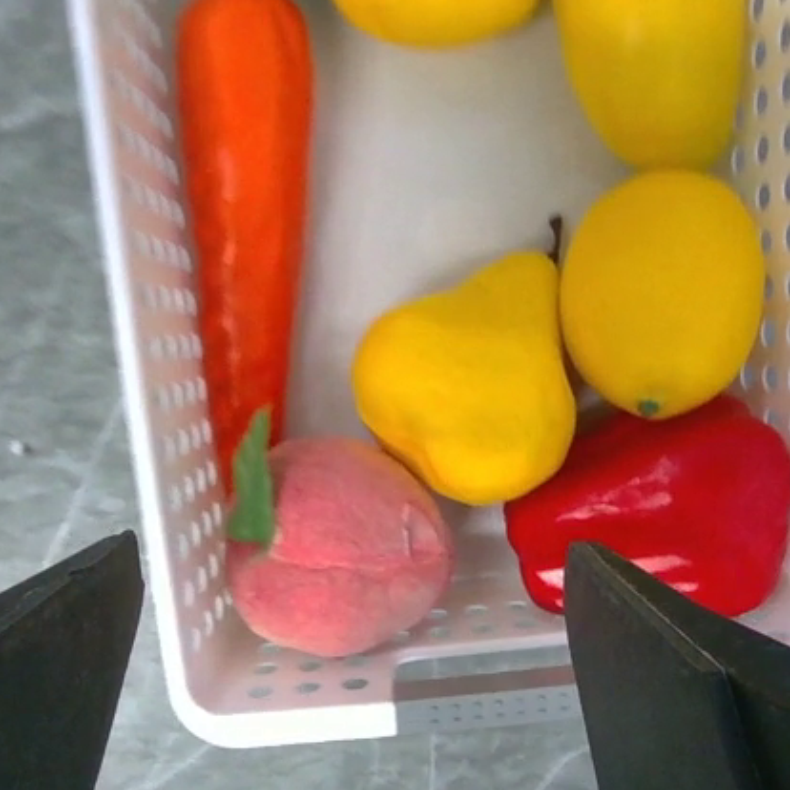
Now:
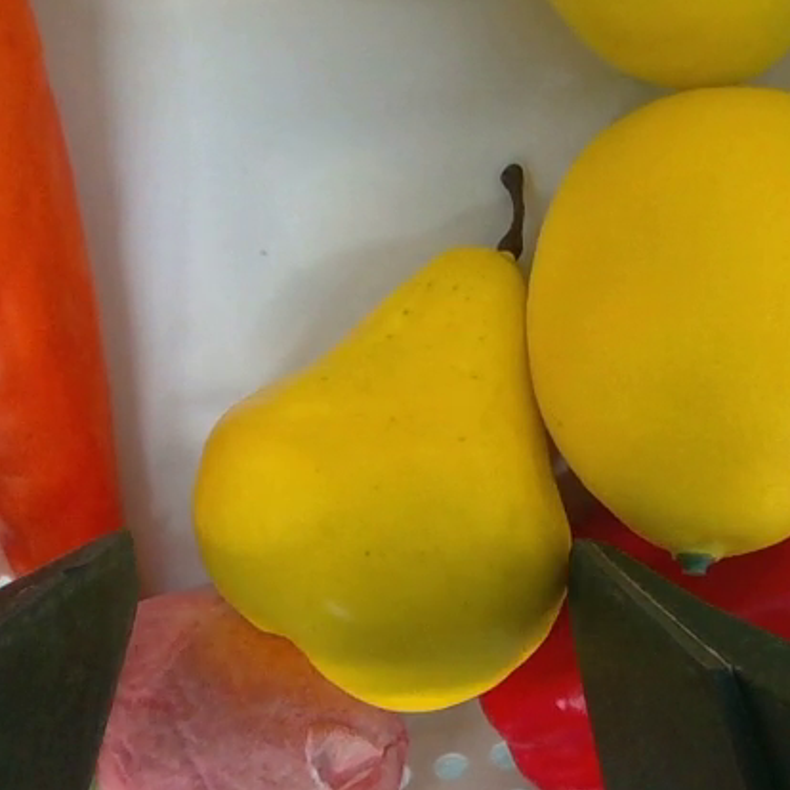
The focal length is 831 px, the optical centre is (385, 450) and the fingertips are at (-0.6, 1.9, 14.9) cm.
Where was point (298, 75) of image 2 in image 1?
[442, 147]
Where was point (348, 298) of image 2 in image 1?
[451, 281]
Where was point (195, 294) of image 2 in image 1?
[359, 265]
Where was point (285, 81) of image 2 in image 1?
[433, 149]
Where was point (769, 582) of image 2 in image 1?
[692, 433]
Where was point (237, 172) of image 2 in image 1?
[397, 196]
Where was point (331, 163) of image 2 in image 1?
[451, 199]
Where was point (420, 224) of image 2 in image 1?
[501, 241]
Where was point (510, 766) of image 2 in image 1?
[516, 579]
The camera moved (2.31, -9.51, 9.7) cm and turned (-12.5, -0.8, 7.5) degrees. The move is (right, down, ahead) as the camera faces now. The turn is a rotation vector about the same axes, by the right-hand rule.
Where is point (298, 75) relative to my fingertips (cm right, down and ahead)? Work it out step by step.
In image 1: (442, 147)
Lens distortion: small
Without the rotation = (442, 147) rotated by (12.5, 0.8, -7.5) degrees = (403, -86)
Disparity in y = -86 - 75 = -161 px
Pixels from centre = -86 - 450 = -536 px
Depth = (focal length · move down - pixels from centre · move ahead) / disparity = (831 · (-9.51) - (-536) · 9.7) / (-161) = (-7902.81 - (-5199.2)) / (-161) = -2703.61 / (-161) = 16.8 cm
Right of the camera = (x - centre x) · depth / focal length = (298 - 385) · 16.8 / 831 = -1.8 cm
Down from the camera = (y - centre y) · depth / focal length = (75 - 450) · 16.8 / 831 = -7.6 cm
Offset = (right, down, depth) - fingertips = (-1.8, -7.6, 16.8) - (-0.6, 1.9, 14.9) = (-1.2, -9.5, 1.9) cm
Between the fingers? no
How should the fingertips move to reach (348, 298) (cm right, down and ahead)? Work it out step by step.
In image 1: (451, 281)
Lens distortion: small
Without the rotation = (451, 281) rotated by (12.5, 0.8, -7.5) degrees = (431, 72)
Disparity in y = 72 - 298 = -226 px
Pixels from centre = 72 - 450 = -378 px
Depth = (focal length · move down - pixels from centre · move ahead) / disparity = (831 · (-9.51) - (-378) · 9.7) / (-226) = (-7902.81 - (-3666.6)) / (-226) = -4236.21 / (-226) = 18.7 cm
Right of the camera = (x - centre x) · depth / focal length = (348 - 385) · 18.7 / 831 = -0.8 cm
Down from the camera = (y - centre y) · depth / focal length = (298 - 450) · 18.7 / 831 = -3.4 cm
Offset = (right, down, depth) - fingertips = (-0.8, -3.4, 18.7) - (-0.6, 1.9, 14.9) = (-0.2, -5.3, 3.8) cm
Between the fingers? no
